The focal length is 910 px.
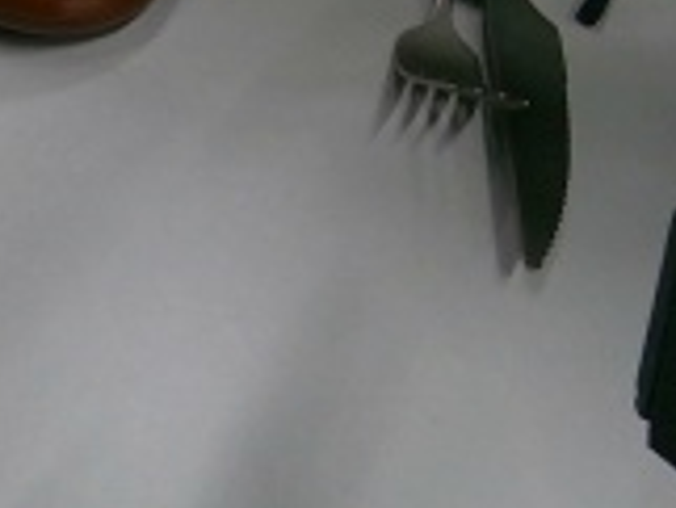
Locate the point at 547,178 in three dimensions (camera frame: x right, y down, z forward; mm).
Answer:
(45, -18, 221)

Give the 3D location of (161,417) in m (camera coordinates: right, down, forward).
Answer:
(-0.031, 0.028, 0.157)

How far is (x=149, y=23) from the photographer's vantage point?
0.220 metres

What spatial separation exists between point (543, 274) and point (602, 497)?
49mm

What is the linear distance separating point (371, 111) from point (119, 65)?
0.062 m

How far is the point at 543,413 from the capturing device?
0.188 metres

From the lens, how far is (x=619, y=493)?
183 millimetres

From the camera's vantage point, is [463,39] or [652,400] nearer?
[652,400]

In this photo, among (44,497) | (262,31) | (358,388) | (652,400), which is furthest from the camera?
(262,31)

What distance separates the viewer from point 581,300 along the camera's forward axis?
21.0cm

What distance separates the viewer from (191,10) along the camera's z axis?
0.748ft

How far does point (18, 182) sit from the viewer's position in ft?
0.578

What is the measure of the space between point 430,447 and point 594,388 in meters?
0.040

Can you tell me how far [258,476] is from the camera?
0.158m

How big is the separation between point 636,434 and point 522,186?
5.6 cm

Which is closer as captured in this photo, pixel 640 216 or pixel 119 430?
pixel 119 430

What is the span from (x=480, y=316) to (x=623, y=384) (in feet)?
0.097

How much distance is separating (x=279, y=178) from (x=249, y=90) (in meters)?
0.028

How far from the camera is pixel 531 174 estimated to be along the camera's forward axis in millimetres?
220

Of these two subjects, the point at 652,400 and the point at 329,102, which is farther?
the point at 329,102

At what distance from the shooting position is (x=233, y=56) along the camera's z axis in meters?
0.222

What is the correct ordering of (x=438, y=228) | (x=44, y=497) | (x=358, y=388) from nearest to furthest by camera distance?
(x=44, y=497), (x=358, y=388), (x=438, y=228)

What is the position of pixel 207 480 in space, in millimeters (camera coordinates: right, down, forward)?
(-22, 37, 154)
